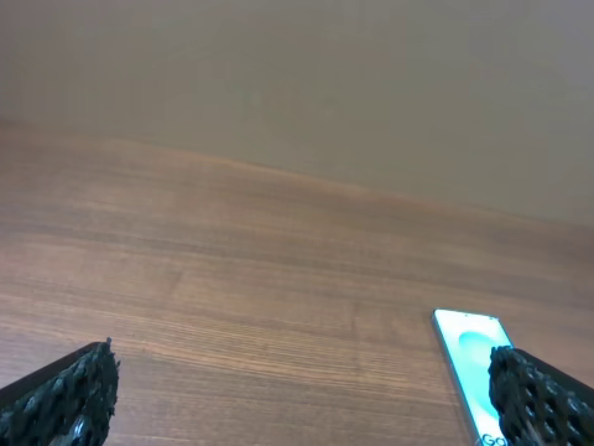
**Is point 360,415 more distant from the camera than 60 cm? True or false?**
False

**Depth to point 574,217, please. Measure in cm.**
Around 66.0 cm

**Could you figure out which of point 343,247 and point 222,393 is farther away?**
Point 343,247

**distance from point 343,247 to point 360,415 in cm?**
Around 21.9 cm

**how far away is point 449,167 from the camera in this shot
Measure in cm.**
Around 62.3 cm

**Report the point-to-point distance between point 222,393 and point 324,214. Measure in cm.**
Around 30.0 cm

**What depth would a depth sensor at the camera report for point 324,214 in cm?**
Around 53.6 cm

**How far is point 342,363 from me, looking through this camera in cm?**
Around 32.2 cm

